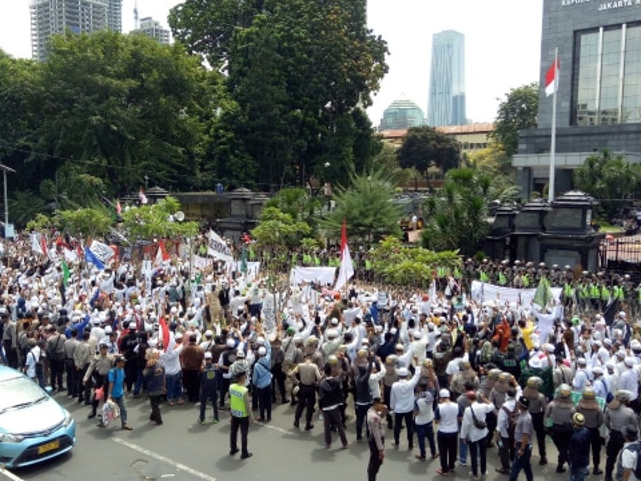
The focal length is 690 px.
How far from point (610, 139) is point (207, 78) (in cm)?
2957

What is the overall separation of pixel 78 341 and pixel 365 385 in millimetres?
5644

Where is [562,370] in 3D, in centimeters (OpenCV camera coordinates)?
(370, 199, 1083)

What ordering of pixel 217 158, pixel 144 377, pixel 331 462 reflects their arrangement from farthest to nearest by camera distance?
pixel 217 158
pixel 144 377
pixel 331 462

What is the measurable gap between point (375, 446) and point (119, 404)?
502 cm

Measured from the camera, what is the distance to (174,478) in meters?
9.60

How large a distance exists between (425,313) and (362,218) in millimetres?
11931

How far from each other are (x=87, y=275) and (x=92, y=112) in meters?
19.3

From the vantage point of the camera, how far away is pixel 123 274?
20785 mm

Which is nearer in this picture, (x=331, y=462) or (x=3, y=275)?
(x=331, y=462)

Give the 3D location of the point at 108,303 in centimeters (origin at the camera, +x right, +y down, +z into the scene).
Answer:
(-534, 160, 1725)

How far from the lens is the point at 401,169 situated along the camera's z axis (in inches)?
2936

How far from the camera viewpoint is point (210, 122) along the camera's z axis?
45423 millimetres

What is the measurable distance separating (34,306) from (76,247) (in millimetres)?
8397

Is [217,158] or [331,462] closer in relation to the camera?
[331,462]

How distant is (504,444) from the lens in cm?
973

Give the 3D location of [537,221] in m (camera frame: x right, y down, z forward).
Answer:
(7.04, -0.63, 22.96)

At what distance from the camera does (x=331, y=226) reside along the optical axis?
27361 mm

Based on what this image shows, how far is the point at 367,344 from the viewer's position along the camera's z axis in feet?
41.8

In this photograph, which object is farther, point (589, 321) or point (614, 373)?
point (589, 321)

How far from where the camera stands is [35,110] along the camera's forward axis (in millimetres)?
41340

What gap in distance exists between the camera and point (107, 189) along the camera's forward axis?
132 ft

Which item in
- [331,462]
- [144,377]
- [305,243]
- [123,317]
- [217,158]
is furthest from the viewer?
[217,158]
